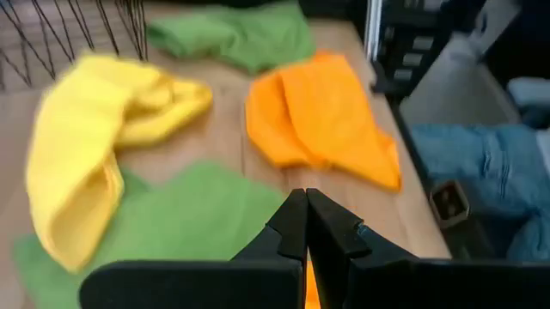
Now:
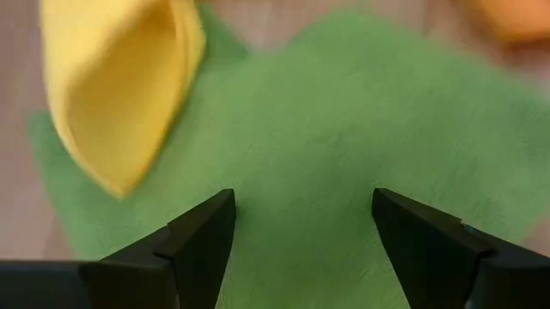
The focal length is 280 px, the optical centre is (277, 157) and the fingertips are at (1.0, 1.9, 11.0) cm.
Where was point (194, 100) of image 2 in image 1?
[118, 218]
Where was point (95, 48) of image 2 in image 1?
[64, 197]
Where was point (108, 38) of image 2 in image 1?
[72, 190]
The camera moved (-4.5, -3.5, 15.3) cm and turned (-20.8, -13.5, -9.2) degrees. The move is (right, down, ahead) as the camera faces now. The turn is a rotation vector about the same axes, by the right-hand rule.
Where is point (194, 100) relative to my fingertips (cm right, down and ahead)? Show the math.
In image 1: (118, 218)
Lens distortion: small
With the camera's turn undone = (118, 218) rotated by (20.8, 13.5, 9.2) degrees = (197, 95)
Shift in y = 95 - 100 = -5 px, too small to triangulate
Depth ≈ 14.2 cm
Right of the camera = (x - centre x) * depth / focal length = (194 - 277) * 14.2 / 280 = -4.2 cm
Down from the camera = (y - centre y) * depth / focal length = (100 - 157) * 14.2 / 280 = -2.9 cm
Offset = (right, down, depth) - fingertips = (-4.2, -2.9, 14.2) - (1.0, 1.9, 11.0) = (-5.2, -4.8, 3.2) cm
Is that point where the fingertips would close? no
